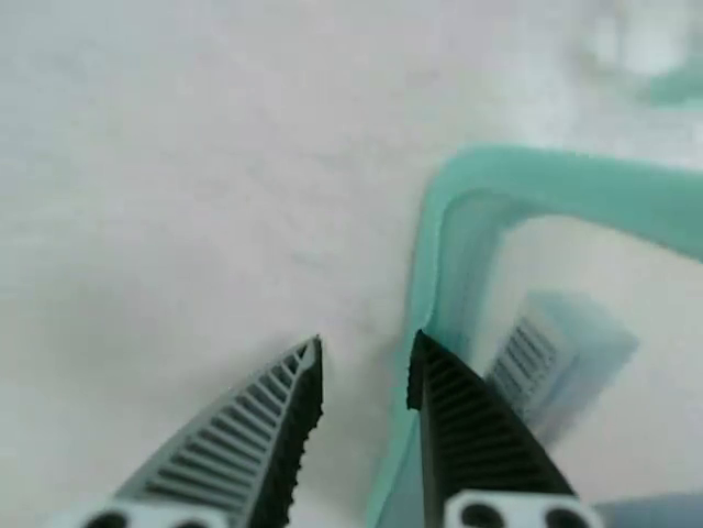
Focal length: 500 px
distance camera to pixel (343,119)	12cm
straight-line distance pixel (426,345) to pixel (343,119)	6cm
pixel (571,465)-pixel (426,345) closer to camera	pixel (426,345)
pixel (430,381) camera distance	11cm
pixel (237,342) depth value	14cm
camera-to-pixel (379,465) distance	16cm
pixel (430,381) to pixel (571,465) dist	9cm
